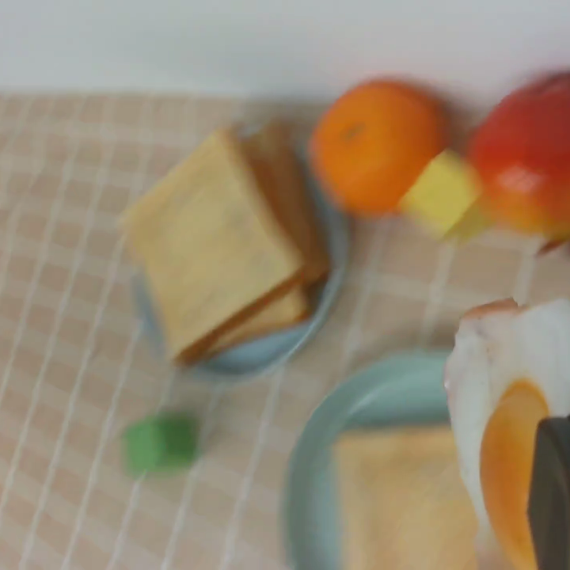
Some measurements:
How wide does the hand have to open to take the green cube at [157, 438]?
5.0 cm, roughly.
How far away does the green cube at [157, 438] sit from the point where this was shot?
Its depth is about 47.8 cm.
